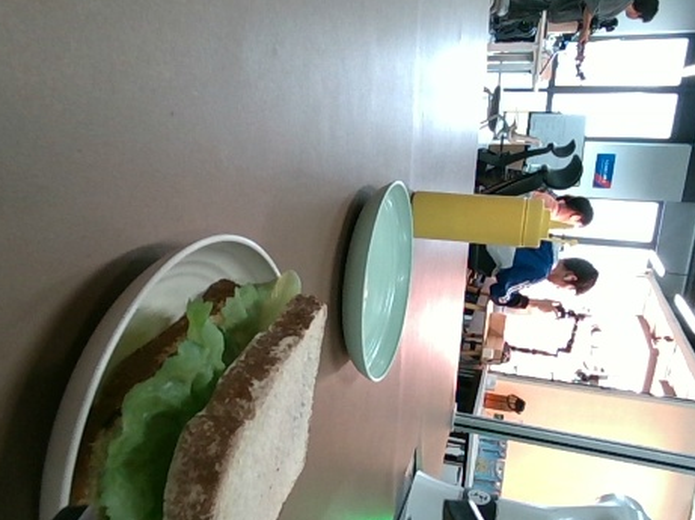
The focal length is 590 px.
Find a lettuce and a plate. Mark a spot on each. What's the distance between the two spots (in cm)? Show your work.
Lettuce: pixel (163, 401), depth ~ 21.4 cm
Plate: pixel (364, 276), depth ~ 49.4 cm
Gap in the image plane ~ 11.3 cm
Depth gap = 49.4 - 21.4 = 28.0 cm
Total distance = sqrt(gap in the image plane**2 + depth gap**2) = sqrt(11.3**2 + 28.0**2) = 30.2 cm
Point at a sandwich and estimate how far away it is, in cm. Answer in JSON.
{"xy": [190, 461], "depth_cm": 20.0}
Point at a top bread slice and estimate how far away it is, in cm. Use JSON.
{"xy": [240, 452], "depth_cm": 21.0}
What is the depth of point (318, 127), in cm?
43.5
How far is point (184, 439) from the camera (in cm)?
20.4
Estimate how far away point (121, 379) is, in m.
0.232
